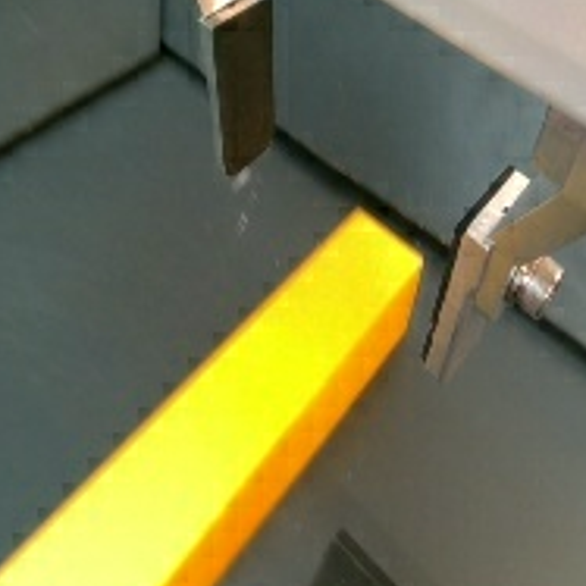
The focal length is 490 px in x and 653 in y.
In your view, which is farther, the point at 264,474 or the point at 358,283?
the point at 358,283

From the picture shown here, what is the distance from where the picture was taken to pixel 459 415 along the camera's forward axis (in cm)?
21.8

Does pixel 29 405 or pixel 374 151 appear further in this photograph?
pixel 374 151

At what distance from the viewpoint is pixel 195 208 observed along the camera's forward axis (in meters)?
0.29

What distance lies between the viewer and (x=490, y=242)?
107 millimetres

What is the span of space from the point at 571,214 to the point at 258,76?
3.60 inches

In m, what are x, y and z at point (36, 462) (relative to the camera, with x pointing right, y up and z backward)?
(-0.106, -0.052, -0.200)

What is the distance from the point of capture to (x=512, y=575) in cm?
18.1

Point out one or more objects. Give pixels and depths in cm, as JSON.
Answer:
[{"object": "bar", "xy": [189, 481], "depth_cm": 15.8}]

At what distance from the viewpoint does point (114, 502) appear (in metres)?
0.15

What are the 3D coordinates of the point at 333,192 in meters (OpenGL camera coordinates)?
(0.025, 0.045, -0.300)

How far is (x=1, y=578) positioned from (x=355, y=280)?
14.7 cm

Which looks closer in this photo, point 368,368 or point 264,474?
point 264,474

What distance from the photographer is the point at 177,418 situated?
0.17 m

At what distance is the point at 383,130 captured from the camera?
28.9 centimetres

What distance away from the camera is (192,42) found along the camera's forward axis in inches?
14.15

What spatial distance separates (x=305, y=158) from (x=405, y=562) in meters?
0.20

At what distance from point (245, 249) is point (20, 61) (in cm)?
17.2
